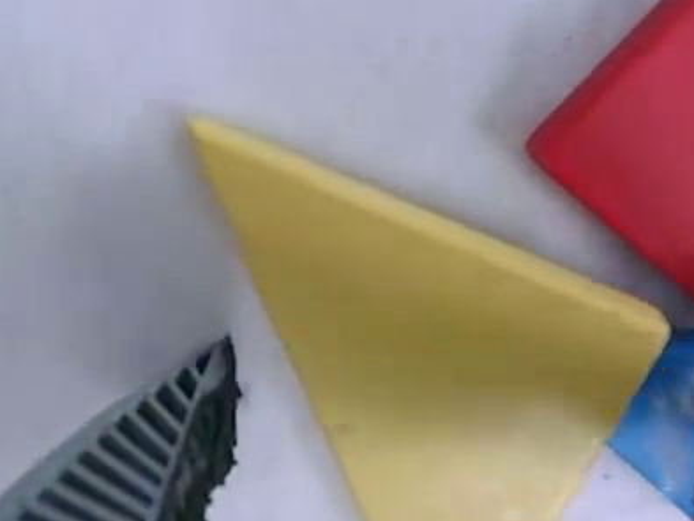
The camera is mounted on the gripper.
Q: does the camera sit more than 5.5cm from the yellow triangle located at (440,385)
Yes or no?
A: yes
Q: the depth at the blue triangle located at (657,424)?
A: approximately 12.6cm
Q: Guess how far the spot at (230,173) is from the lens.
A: approximately 11.2cm
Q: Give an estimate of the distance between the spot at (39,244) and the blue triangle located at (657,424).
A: approximately 9.6cm
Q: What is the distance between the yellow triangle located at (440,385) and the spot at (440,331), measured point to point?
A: approximately 0.9cm
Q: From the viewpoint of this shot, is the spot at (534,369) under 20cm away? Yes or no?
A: yes
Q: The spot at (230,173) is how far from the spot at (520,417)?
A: approximately 5.6cm
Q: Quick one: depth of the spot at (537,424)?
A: approximately 12.3cm
